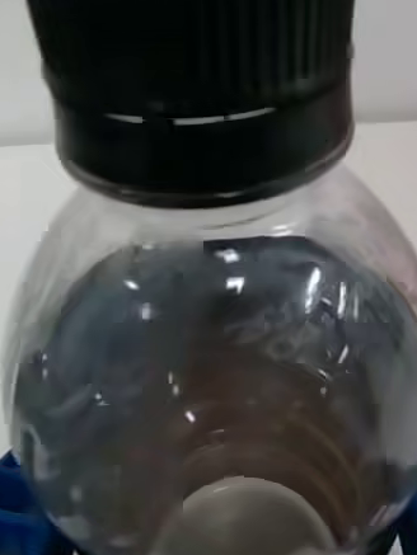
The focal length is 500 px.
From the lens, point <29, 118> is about 38.5 cm away.
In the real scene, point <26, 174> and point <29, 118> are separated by 5.0 cm, point to point.
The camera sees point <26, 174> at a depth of 36.9 cm.
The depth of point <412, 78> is 35.0 cm.
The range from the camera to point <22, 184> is 36.0 cm.
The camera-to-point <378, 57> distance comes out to 34.1 cm.
